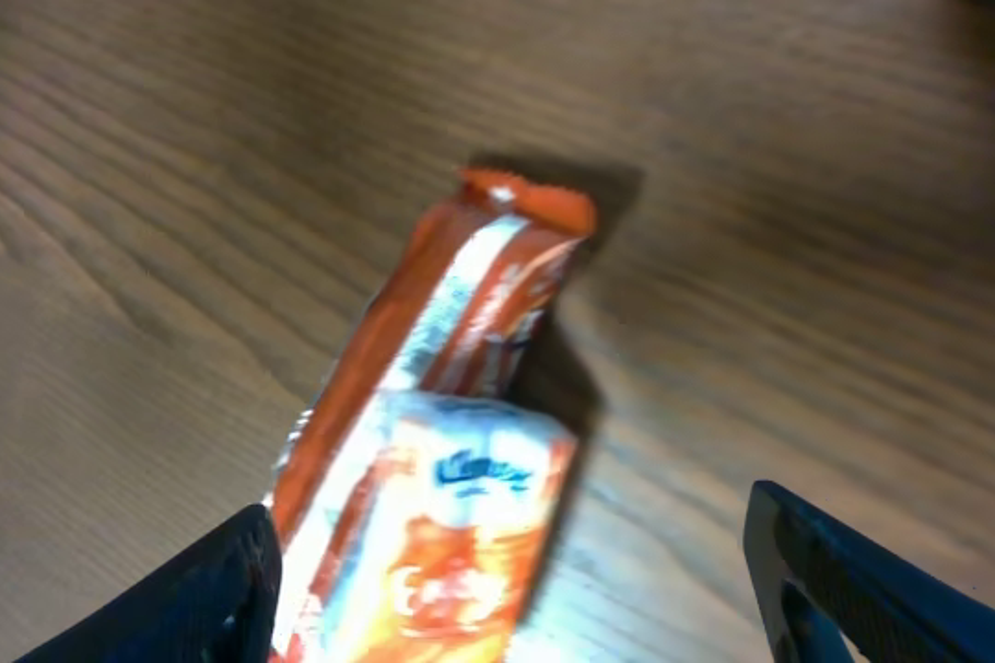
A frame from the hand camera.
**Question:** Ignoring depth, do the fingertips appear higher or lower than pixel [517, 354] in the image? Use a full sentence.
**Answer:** The fingertips are lower in the image.

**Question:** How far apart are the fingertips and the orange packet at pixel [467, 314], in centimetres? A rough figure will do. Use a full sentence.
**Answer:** The separation between the fingertips and the orange packet at pixel [467, 314] measures 8 cm.

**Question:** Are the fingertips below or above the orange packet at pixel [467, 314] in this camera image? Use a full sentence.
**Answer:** In the camera image, the fingertips are below the orange packet at pixel [467, 314].

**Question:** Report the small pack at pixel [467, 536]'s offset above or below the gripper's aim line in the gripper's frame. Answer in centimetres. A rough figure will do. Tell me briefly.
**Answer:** You'd move 3 cm down.

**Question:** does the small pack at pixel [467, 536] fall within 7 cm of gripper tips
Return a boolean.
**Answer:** true

